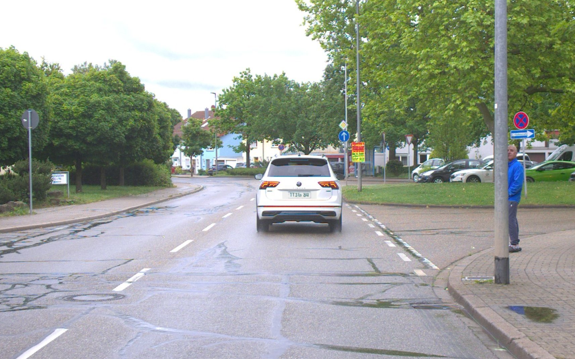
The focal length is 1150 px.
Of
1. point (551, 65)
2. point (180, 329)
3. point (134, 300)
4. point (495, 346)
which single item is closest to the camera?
point (495, 346)

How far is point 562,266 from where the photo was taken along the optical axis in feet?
51.5

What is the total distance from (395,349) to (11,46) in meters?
36.9

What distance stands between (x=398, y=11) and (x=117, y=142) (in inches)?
534

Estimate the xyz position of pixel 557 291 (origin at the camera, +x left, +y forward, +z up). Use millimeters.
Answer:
(-2957, 12640, -1220)

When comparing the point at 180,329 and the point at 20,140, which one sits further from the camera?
the point at 20,140

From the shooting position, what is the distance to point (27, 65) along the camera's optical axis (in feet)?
140

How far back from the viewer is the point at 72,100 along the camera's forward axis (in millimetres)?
49456

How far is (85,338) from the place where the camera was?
9876 mm

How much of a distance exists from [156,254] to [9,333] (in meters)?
8.66

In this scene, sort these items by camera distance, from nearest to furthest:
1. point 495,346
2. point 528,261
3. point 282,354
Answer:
point 282,354 → point 495,346 → point 528,261

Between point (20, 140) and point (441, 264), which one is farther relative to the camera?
point (20, 140)

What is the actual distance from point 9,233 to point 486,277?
47.3 feet

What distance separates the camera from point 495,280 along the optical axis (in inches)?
537

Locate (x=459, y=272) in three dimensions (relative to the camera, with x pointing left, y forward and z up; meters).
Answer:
(-2.25, 15.07, -1.21)

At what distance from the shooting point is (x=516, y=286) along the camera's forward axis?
13.2 metres

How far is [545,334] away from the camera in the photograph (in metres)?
9.73

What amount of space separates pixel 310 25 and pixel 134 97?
30.2 feet

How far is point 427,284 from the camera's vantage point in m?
14.2

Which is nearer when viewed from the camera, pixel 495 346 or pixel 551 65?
pixel 495 346

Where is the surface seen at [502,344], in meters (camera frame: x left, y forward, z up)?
(-1.82, 9.81, -1.39)

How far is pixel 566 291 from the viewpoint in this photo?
12.5 meters

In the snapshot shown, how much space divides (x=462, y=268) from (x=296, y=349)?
6.64 m
